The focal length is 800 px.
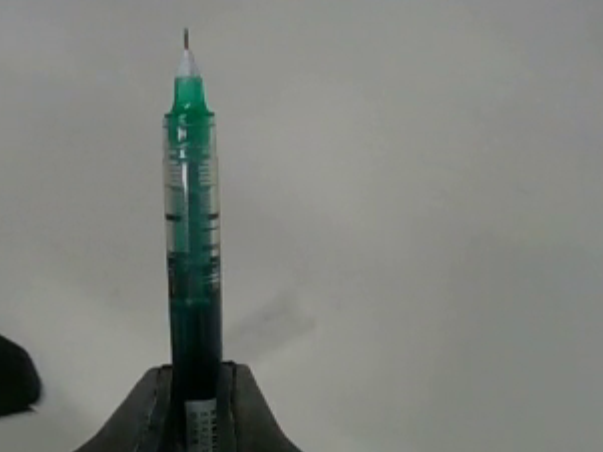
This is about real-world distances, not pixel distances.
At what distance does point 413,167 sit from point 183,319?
152mm

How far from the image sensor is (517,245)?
0.249m

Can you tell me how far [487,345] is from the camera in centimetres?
24.4

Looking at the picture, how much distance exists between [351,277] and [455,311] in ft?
0.131

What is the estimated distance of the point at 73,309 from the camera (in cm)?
34.2

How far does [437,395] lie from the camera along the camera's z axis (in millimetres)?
246

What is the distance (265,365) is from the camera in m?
0.282

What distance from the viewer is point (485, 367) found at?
0.242m

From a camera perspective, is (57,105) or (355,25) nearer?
(355,25)

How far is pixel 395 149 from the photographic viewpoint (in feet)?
0.931

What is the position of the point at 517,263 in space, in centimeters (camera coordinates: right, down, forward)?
(6.5, 1.2, 24.8)

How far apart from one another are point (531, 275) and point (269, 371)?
0.095 m

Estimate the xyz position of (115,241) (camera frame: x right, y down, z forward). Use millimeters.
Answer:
(-82, 7, 341)

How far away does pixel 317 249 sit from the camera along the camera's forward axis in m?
0.286

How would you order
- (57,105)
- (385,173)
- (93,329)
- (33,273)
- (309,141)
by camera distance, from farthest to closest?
(57,105), (33,273), (93,329), (309,141), (385,173)

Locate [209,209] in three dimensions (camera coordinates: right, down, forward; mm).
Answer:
(-17, -3, 142)

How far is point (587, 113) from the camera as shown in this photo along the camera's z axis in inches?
9.92

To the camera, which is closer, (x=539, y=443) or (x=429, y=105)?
(x=539, y=443)

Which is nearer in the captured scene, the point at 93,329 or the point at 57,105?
the point at 93,329

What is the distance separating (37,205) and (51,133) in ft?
0.125

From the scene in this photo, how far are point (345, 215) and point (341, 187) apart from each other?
11 mm

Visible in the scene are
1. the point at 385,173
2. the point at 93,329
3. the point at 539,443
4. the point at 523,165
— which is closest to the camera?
the point at 539,443

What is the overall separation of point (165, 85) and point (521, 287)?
0.188 metres
